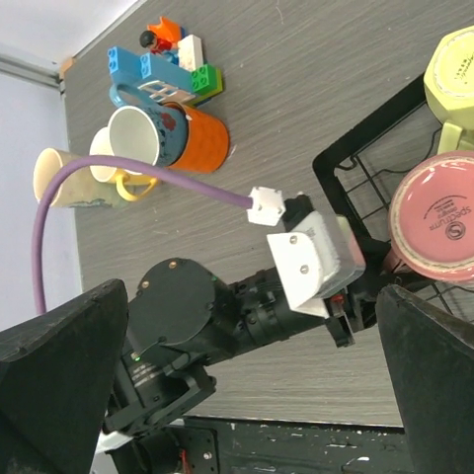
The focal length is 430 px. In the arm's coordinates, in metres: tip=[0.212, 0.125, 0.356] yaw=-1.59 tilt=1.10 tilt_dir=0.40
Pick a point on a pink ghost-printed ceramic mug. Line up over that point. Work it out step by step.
Pink ghost-printed ceramic mug: at (469, 229)
Spot straight below the gripper: (468, 280)
Gap right in the image ~ 0.034 m
Gap up in the image ~ 0.034 m
Image right, in the arm's axes = (cos(yaw), sin(yaw)) = (cos(-1.59), sin(-1.59)) = (-0.019, -1.000)
Image up, in the arm's axes = (-sin(yaw), cos(yaw)) = (1.000, -0.019)
Move = gap right * image right + gap up * image up = 0.034 * (-0.019, -1.000) + 0.034 * (1.000, -0.019) = (0.033, -0.035) m
New position = tip + move = (0.212, 0.125) + (0.033, -0.035) = (0.245, 0.090) m
Distance to move = sqrt(0.033**2 + (-0.035)**2) = 0.048 m
Lined up to begin with (within 0.02 m)? 0.048 >= 0.02, so no
